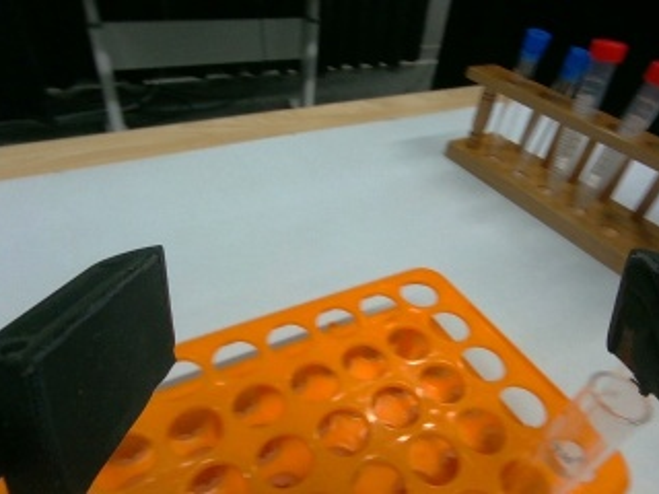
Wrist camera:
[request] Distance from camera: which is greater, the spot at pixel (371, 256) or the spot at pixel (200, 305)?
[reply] the spot at pixel (371, 256)
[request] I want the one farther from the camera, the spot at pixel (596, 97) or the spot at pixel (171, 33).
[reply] the spot at pixel (171, 33)
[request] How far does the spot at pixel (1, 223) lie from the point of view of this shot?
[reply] 30.0 cm
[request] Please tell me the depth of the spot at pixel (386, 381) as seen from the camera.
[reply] 17.2 cm
